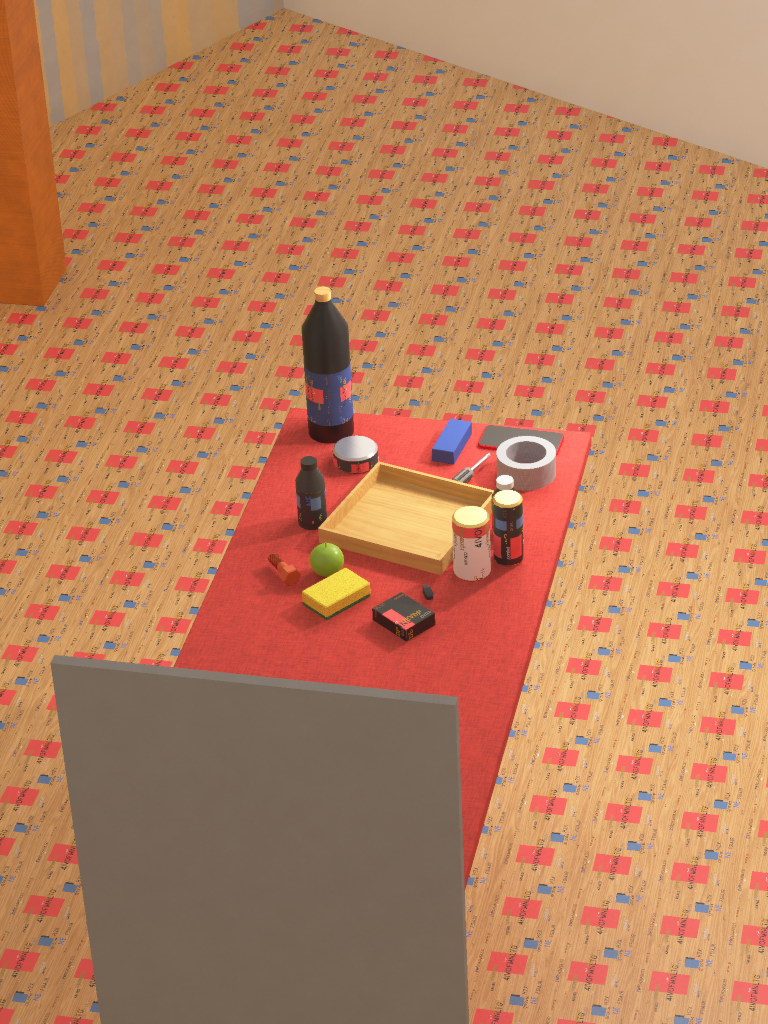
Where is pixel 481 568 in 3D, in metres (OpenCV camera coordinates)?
(0.172, 0.100, 4.870)

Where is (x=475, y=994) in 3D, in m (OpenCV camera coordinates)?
(0.170, 0.896, 5.133)

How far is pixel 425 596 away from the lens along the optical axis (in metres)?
4.844

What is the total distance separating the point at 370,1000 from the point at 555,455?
121.0 cm

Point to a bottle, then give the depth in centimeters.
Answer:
(310,495), 499.3 centimeters

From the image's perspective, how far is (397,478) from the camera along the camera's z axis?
5.147 metres

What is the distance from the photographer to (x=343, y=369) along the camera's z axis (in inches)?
204.39

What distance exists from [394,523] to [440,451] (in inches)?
8.58

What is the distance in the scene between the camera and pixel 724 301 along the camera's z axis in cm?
716.2

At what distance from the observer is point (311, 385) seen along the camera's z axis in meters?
5.210

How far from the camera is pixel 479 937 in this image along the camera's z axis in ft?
17.250

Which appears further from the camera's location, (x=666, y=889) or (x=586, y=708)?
(x=586, y=708)

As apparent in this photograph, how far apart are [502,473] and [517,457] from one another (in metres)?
0.073

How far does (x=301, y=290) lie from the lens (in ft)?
23.951

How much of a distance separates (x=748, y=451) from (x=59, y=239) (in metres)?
1.984

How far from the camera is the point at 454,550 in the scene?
15.971 feet

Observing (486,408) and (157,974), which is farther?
(486,408)

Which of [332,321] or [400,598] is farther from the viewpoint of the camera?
[332,321]
